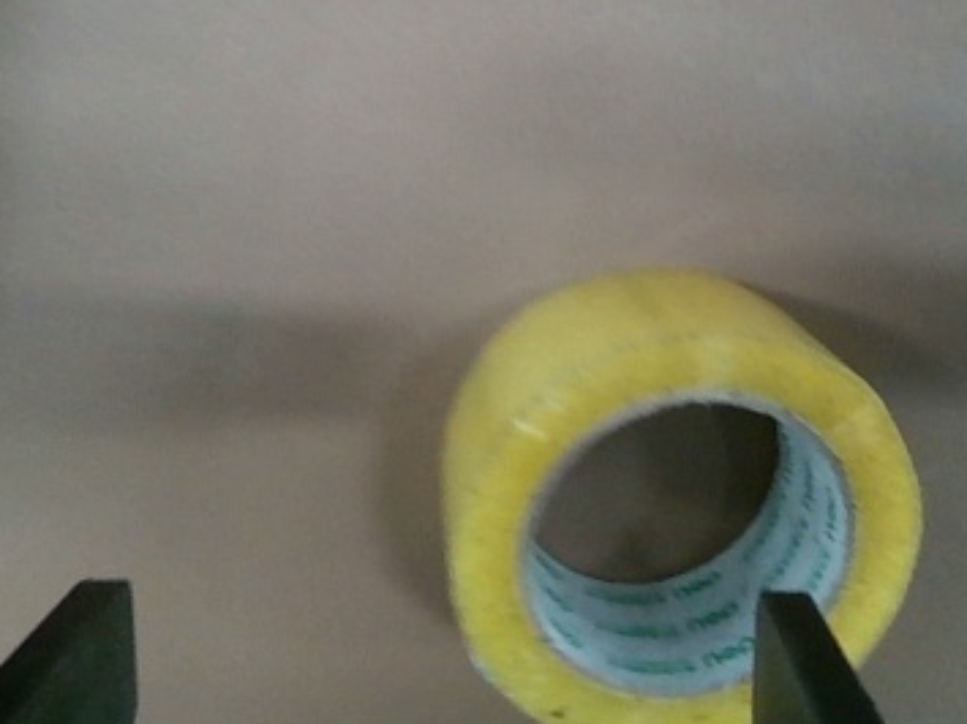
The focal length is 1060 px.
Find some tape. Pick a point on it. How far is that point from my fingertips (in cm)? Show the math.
Where the fingertips would meet: at (446, 647), depth ≈ 16.4 cm
Tape: at (627, 665), depth ≈ 25.5 cm
Ahead = object depth - fingertip depth = 25.5 - 16.4 = 9.1 cm
Right of the fingertips ≈ 3.8 cm
Down from the fingertips ≈ 3.9 cm
Total distance = √(ahead² + right² + down²) = √(9.1² + 3.8² + 3.9²) = 10.6 cm
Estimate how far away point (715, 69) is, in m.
0.262
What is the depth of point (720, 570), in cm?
29.2
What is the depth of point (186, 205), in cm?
25.6
